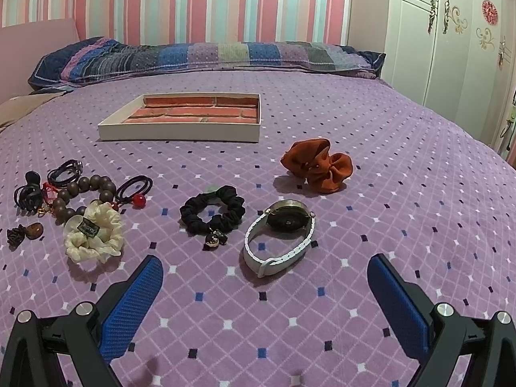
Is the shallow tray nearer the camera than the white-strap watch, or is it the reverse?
the white-strap watch

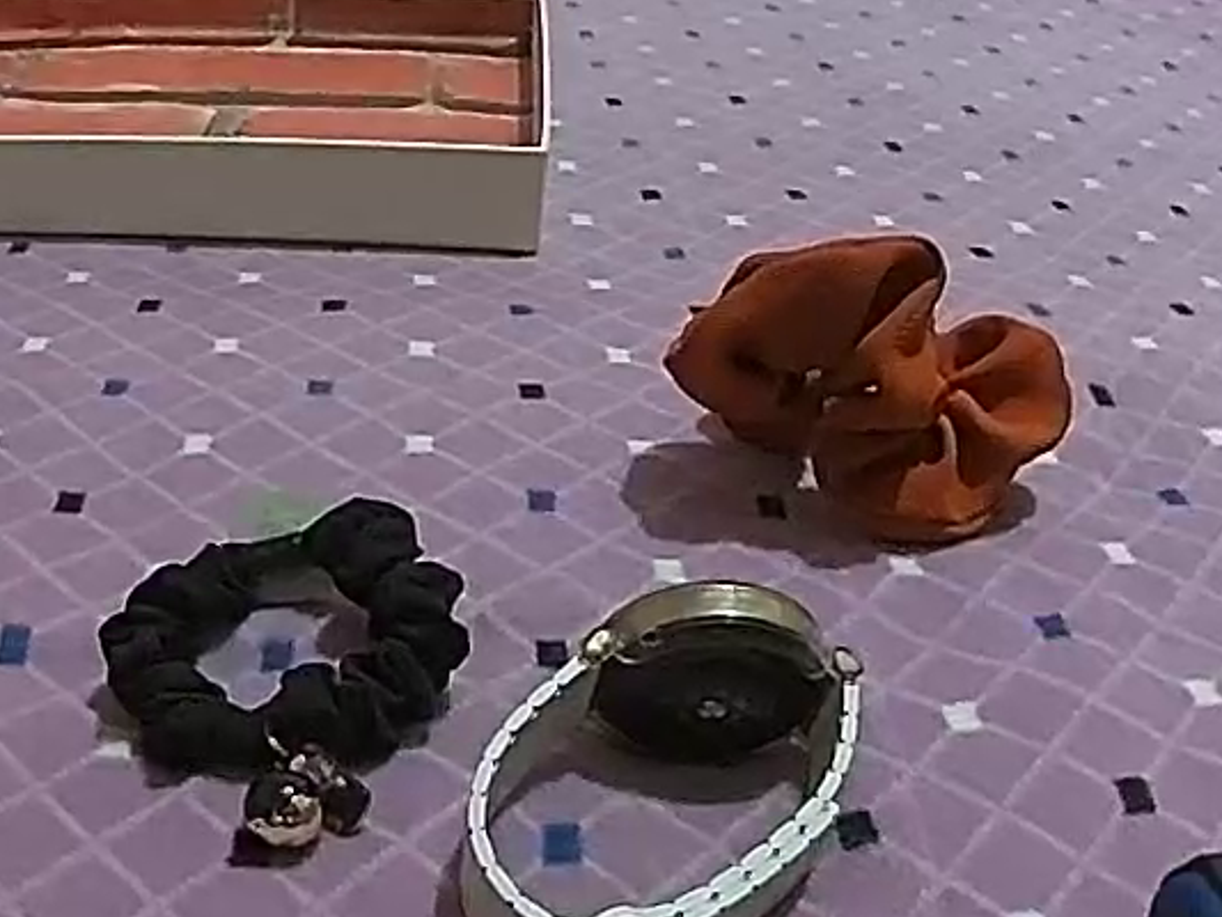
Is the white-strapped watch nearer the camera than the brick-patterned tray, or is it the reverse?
the white-strapped watch

